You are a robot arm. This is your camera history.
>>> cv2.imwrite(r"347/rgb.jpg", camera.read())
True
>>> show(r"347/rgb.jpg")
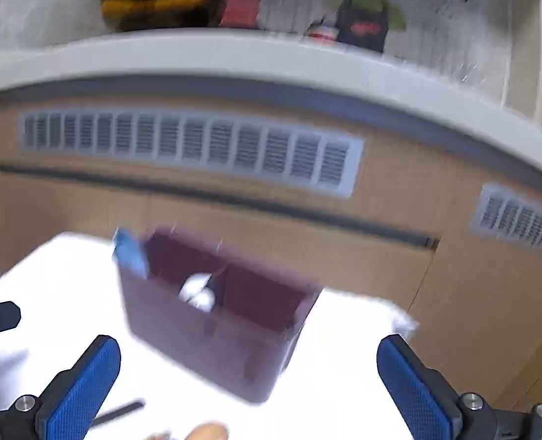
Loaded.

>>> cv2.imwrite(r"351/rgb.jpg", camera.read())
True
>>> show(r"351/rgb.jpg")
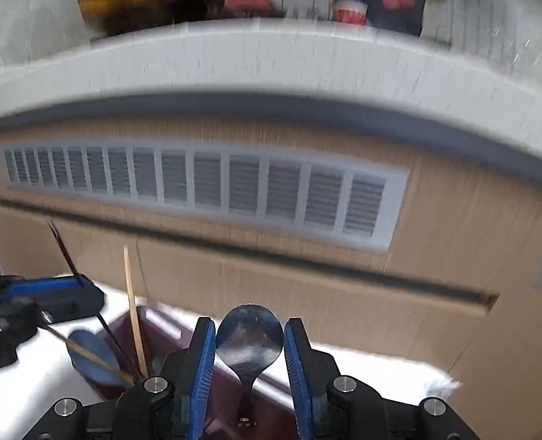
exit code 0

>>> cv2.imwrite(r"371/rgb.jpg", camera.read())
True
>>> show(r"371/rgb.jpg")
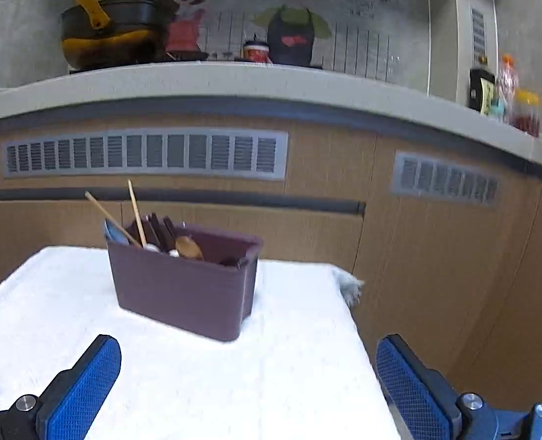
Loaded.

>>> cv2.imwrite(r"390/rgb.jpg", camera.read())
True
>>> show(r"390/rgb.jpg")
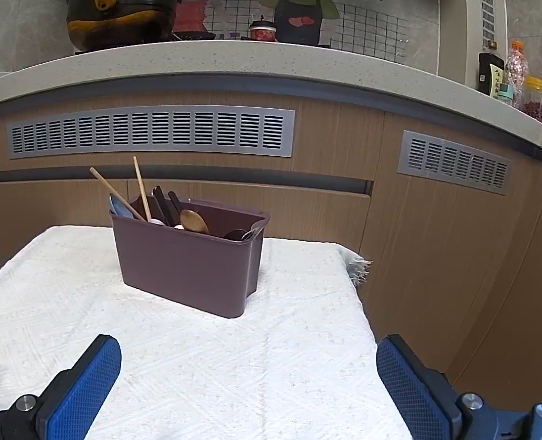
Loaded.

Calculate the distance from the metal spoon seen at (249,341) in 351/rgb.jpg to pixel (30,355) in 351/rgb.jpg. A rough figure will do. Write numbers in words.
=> three hundred forty-three millimetres
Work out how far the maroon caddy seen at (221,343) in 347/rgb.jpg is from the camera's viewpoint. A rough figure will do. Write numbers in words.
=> two hundred thirty-one millimetres
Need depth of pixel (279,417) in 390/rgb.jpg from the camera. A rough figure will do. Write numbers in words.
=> two hundred twenty-two millimetres
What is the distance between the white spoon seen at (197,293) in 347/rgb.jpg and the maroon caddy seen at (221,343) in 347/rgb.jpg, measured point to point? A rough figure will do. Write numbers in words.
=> forty-six millimetres
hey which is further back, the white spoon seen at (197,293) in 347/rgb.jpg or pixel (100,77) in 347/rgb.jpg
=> pixel (100,77) in 347/rgb.jpg
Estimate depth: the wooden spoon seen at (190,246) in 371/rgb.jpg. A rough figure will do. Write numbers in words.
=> three hundred four millimetres
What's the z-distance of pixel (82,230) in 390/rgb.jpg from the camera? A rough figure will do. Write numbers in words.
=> four hundred ninety-eight millimetres
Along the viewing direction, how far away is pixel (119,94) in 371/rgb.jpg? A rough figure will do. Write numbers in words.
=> four hundred nineteen millimetres
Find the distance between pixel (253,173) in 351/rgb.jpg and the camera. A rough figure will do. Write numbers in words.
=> two hundred seventy-nine millimetres
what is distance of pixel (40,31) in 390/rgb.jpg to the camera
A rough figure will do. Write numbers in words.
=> six hundred thirty-two millimetres
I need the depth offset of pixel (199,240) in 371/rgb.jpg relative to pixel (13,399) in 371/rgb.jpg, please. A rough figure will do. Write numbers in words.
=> one hundred ninety-nine millimetres
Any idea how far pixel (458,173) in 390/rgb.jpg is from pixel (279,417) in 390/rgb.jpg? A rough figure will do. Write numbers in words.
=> five hundred twenty-nine millimetres
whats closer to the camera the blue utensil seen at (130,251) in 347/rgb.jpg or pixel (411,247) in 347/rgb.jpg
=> the blue utensil seen at (130,251) in 347/rgb.jpg
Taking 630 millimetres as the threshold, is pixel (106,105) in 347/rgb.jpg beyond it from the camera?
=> no
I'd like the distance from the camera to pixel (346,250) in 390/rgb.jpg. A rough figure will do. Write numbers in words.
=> five hundred forty-six millimetres
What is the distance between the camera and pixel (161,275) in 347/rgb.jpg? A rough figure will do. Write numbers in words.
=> three hundred thirty millimetres
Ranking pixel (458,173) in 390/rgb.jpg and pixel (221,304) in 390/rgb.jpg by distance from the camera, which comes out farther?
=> pixel (458,173) in 390/rgb.jpg
